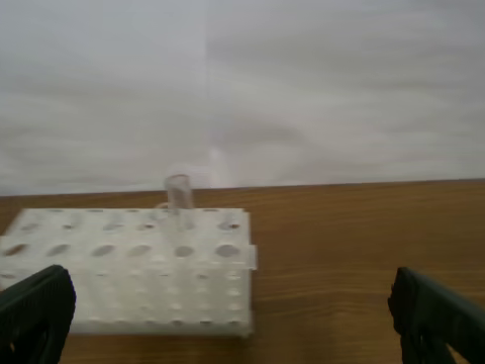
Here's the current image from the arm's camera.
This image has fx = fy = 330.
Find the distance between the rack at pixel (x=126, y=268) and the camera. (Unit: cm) Around 23.1 cm.
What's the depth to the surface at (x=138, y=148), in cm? Around 38.6 cm.
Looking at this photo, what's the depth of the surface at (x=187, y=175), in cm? Around 41.4 cm.
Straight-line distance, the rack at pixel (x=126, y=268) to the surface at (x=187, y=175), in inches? Around 7.8 in.
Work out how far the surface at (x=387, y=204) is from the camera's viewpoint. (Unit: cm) Around 40.5 cm.
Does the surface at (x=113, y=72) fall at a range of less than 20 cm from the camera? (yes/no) No.
